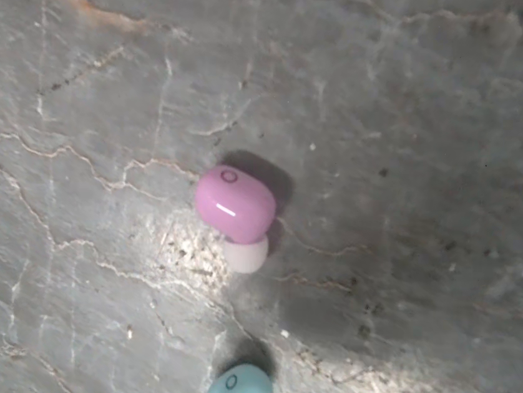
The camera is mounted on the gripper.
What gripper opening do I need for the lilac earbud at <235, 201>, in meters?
That'd be about 0.016 meters.
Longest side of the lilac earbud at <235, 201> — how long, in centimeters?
It's about 2.5 centimeters long.
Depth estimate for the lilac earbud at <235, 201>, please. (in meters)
It's 0.103 meters away.
